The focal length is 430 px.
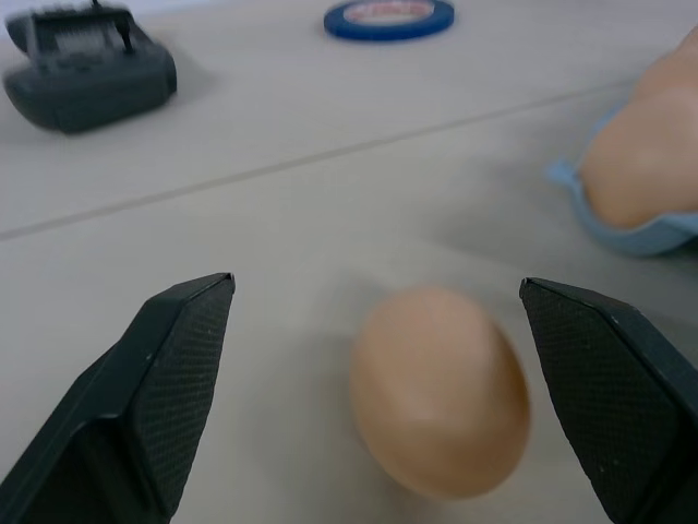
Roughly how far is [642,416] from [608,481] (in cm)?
1.5

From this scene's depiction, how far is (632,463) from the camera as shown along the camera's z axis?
64mm

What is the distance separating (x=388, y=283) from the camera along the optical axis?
0.157 meters

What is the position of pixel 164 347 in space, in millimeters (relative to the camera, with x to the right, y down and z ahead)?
(-28, 13, 65)

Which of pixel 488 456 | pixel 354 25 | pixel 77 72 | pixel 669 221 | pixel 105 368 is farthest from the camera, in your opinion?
pixel 354 25

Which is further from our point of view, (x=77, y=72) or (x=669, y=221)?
(x=77, y=72)

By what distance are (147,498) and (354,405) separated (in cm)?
4.9

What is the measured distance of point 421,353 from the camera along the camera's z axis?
96 millimetres

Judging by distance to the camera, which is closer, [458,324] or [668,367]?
[668,367]

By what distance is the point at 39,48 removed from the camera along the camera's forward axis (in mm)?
282

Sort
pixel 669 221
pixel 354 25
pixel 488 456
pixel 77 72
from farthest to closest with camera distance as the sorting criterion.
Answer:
pixel 354 25
pixel 77 72
pixel 669 221
pixel 488 456

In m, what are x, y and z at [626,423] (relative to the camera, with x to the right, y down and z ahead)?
(0.043, 0.025, 0.065)

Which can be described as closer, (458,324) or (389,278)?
(458,324)

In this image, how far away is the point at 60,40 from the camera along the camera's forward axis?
29.7cm

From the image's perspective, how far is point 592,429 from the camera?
0.238ft

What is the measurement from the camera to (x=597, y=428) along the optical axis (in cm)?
7.2

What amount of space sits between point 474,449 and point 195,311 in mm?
61

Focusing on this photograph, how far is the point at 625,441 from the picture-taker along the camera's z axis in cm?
6.5

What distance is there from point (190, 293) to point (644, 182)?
0.148 m

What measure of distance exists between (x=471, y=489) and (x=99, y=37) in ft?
1.210

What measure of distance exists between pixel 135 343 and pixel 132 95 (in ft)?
0.876

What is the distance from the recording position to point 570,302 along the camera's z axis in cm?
8.1

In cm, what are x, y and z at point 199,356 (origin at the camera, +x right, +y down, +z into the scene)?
(-2.7, 1.7, 7.8)
